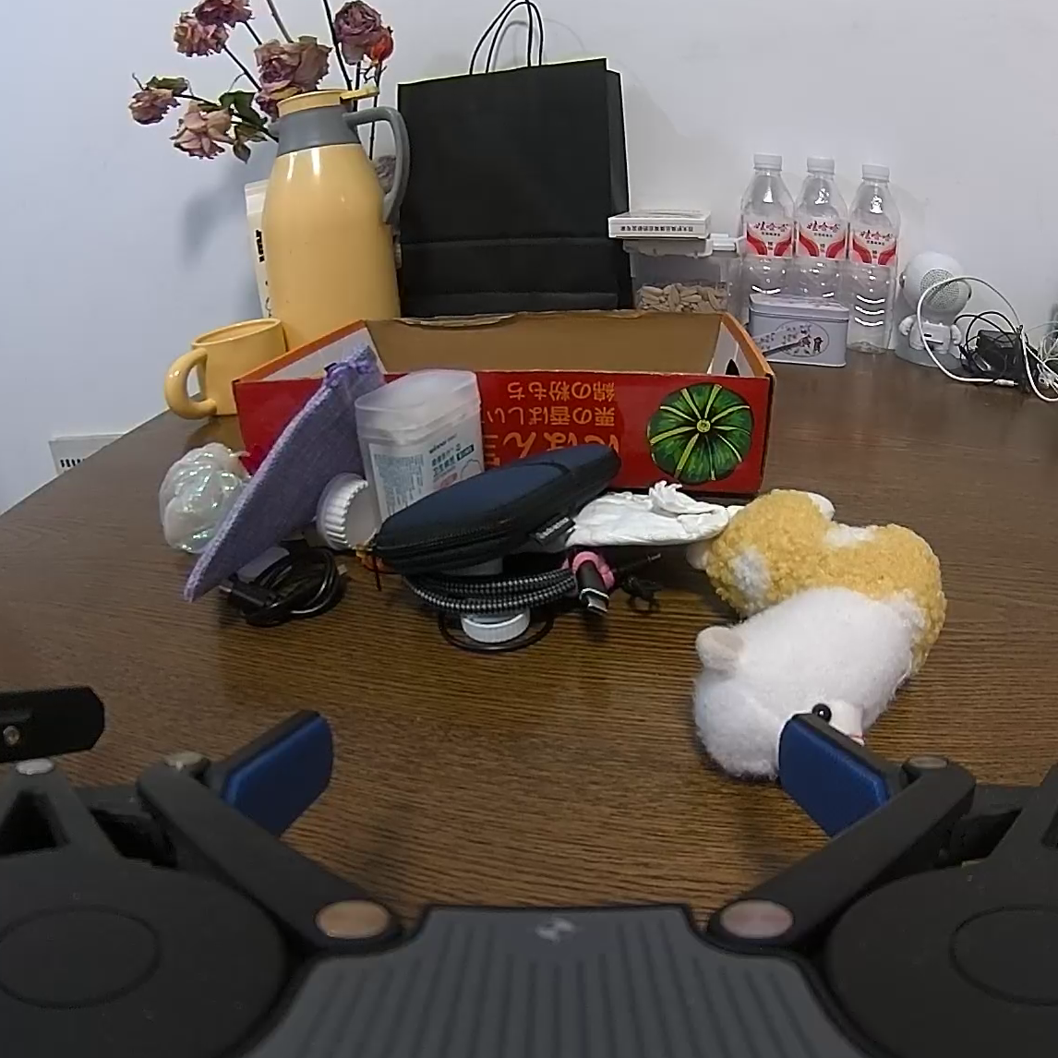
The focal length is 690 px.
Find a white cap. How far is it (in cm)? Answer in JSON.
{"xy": [348, 521], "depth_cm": 34.1}
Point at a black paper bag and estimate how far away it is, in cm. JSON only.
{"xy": [517, 179], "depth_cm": 67.0}
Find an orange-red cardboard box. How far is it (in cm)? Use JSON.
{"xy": [676, 391], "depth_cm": 36.4}
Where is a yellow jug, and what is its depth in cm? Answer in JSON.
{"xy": [327, 234], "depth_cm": 60.1}
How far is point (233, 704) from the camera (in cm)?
25.7
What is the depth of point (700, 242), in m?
0.623
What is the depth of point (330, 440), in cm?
32.1
